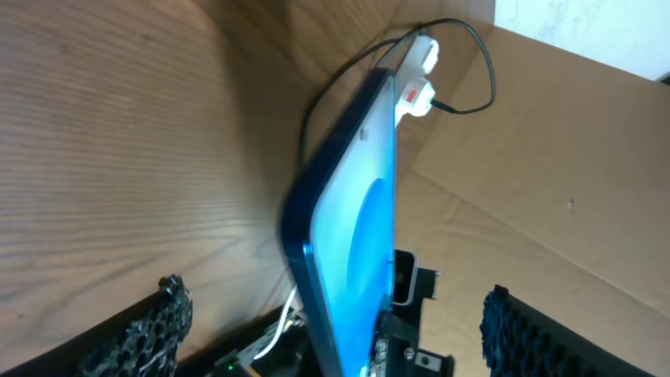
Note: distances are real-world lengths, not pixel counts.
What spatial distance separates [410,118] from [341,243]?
622 mm

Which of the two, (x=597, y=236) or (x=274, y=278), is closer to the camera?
(x=274, y=278)

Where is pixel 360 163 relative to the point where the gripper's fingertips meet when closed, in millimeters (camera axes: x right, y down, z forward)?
(8, -41, 9)

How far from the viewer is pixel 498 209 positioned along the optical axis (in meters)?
0.810

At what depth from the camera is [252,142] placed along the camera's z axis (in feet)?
1.013

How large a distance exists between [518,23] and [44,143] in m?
0.909

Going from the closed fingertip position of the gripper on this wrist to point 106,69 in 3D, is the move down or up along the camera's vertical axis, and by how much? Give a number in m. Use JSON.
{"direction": "up", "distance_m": 0.095}

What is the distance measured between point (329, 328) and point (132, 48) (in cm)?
17.5

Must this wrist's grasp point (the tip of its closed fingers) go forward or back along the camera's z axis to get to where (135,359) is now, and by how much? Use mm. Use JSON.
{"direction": "back", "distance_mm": 22}

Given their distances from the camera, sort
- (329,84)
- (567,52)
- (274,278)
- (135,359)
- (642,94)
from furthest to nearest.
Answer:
(567,52), (642,94), (274,278), (329,84), (135,359)

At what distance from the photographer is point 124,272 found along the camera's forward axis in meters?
0.261

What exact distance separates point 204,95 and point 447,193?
2.408 feet

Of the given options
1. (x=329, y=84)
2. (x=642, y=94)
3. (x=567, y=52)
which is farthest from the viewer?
(x=567, y=52)

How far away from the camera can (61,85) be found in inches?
6.32

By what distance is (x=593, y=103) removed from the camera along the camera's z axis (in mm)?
742

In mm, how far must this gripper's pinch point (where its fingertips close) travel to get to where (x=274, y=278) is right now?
472

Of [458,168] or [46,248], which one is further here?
[458,168]

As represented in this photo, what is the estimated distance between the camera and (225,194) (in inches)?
12.40

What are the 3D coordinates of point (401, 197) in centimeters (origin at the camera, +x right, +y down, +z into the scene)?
(17.1, 2.4, 91.5)

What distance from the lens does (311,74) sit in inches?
12.90

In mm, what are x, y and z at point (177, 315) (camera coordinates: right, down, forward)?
(-44, 35, 92)

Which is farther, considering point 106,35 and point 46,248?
point 46,248

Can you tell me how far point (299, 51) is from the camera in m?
0.294

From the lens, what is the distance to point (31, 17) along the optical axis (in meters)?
0.140

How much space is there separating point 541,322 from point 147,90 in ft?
0.712

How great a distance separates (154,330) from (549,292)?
2.891 ft

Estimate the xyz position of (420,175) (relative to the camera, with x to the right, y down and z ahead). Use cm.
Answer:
(21.7, -3.4, 89.6)
